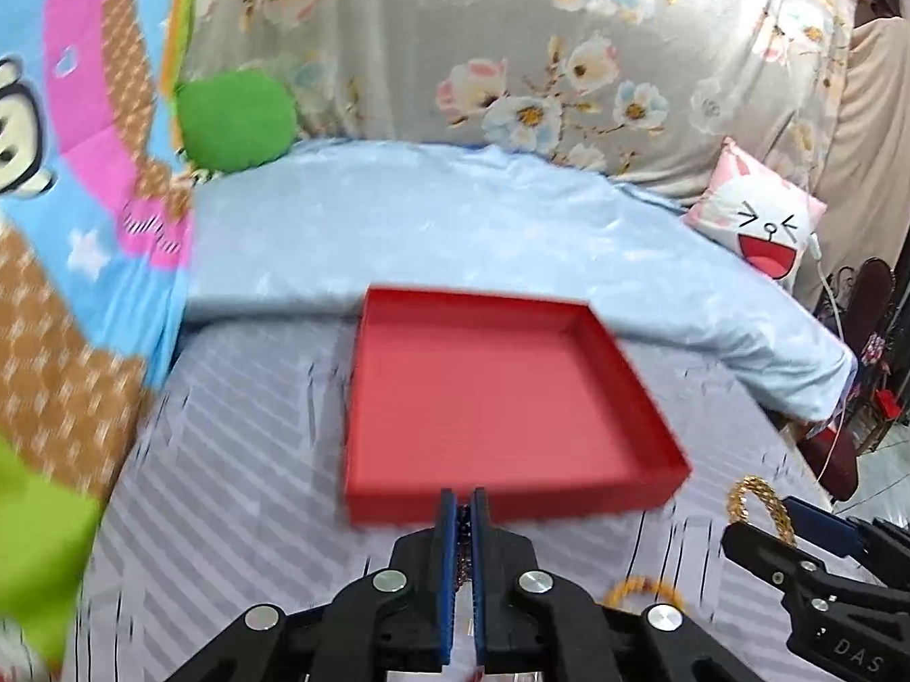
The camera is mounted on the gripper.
### Taking the pink rabbit pillow at pixel (750, 210) as the fixed target, in which direction, right or left, must the red tray at pixel (509, 396) travel within the frame?
right

### To get to the green cushion at pixel (238, 119) in this view, which way must the red tray at pixel (509, 396) slide, left or right?
left

### Is the pink rabbit pillow at pixel (750, 210) farther from or closer to the camera than the red tray at pixel (509, 396)? State which.
farther

### Is the green cushion at pixel (238, 119) positioned nearer to the camera than the red tray at pixel (509, 396), or farther away from it? Answer with closer or farther.
farther

### Is the red tray at pixel (509, 396) more than 50 cm in width? Write 1 for yes and 0 for no.
0

